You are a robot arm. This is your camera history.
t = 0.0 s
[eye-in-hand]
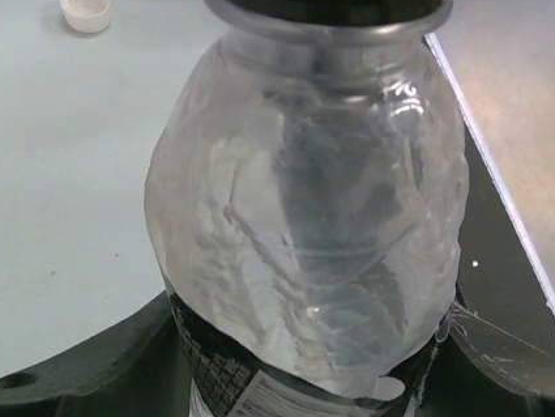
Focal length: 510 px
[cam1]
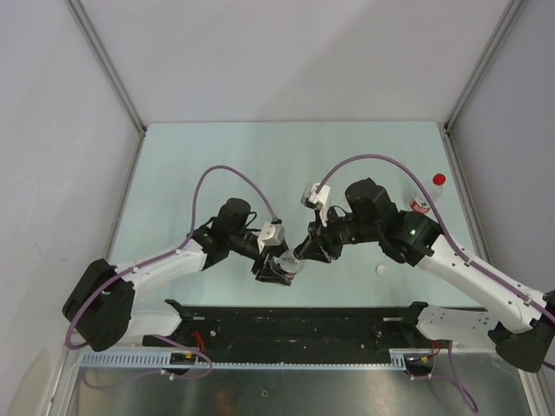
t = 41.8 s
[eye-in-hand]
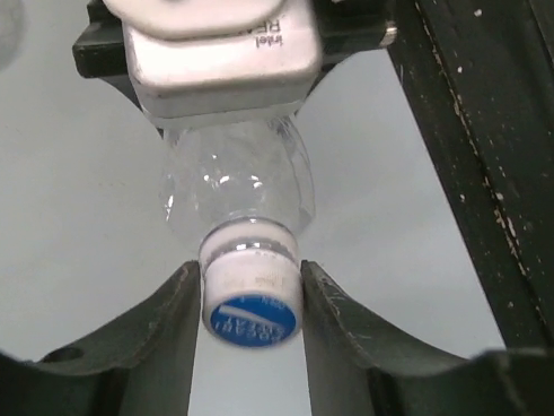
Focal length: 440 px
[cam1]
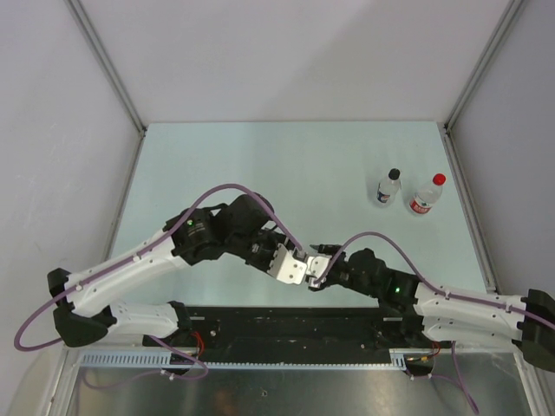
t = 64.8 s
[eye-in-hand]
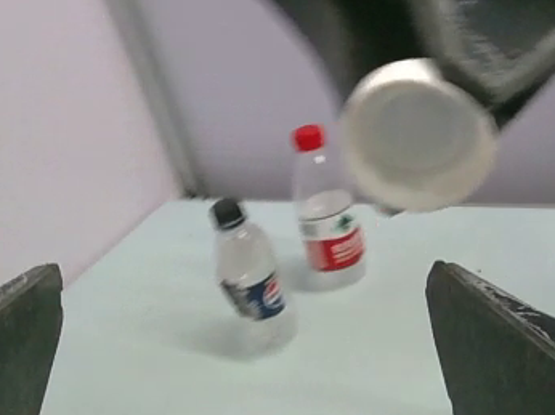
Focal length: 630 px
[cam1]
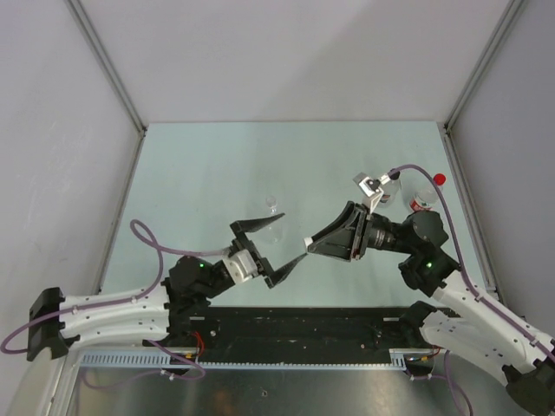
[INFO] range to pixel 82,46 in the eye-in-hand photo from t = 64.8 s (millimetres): 889
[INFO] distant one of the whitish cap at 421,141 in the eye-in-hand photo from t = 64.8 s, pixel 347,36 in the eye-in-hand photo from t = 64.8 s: pixel 347,36 in the eye-in-hand photo from t = 64.8 s
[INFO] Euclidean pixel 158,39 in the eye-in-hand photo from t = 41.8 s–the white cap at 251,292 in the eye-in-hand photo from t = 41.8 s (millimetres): 69
